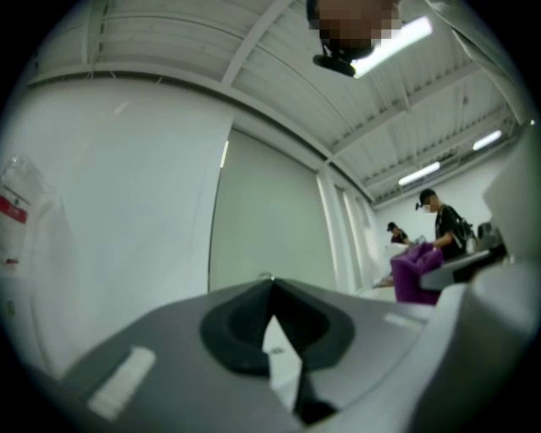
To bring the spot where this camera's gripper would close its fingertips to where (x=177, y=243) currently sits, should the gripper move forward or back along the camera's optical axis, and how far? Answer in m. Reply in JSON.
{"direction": "forward", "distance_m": 0.448}

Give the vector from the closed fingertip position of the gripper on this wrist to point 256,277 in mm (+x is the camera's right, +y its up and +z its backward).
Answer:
(-123, -409, -798)

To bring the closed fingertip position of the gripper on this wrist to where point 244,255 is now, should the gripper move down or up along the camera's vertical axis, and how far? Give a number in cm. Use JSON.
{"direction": "down", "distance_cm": 23.7}

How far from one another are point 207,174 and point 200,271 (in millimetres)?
599

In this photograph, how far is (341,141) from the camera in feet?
5.88

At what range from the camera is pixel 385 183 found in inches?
113.69

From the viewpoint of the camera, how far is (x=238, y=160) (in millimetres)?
1178

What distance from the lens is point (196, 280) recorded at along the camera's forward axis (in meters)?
0.55

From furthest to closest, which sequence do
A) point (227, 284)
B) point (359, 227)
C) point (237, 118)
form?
point (359, 227), point (237, 118), point (227, 284)

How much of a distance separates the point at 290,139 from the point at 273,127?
0.930 feet

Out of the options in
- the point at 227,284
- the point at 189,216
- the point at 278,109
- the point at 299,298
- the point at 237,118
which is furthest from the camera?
the point at 278,109

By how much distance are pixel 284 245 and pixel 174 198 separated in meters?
0.94

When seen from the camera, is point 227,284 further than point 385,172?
No

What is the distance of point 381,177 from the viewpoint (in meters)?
2.51

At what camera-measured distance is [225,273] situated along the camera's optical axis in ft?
2.58

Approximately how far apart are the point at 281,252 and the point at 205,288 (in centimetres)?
70.1

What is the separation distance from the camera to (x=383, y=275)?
2513mm

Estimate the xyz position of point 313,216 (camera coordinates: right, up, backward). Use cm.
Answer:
(54.0, -0.1, -161.2)

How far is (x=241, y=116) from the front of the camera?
1.19m

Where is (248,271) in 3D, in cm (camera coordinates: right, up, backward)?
(-16.8, -40.7, -88.9)

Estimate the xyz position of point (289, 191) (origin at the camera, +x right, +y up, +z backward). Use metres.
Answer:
(0.211, 0.301, -1.484)

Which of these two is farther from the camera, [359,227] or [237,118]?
[359,227]

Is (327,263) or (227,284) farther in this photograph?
(327,263)

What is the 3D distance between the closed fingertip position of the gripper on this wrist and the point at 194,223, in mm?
685

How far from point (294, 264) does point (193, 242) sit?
0.91m

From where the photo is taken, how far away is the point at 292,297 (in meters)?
0.08

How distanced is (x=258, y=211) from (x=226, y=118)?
99.0cm
